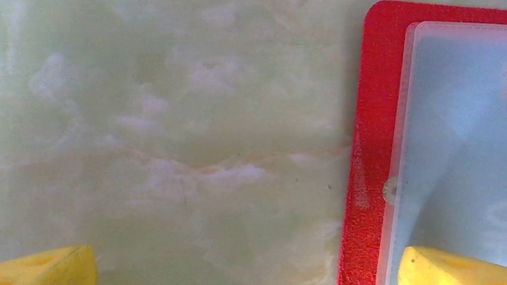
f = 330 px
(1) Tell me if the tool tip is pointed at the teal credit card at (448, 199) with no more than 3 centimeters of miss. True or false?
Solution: false
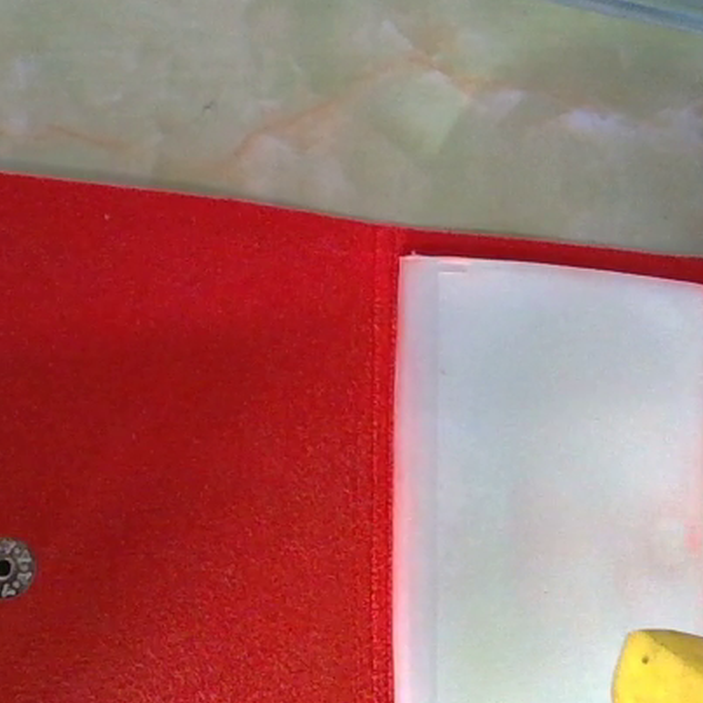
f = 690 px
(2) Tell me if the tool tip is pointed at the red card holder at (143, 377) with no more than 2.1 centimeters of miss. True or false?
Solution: false
